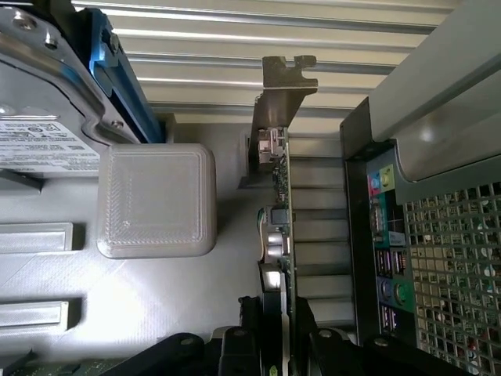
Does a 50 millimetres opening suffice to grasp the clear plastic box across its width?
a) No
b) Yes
b
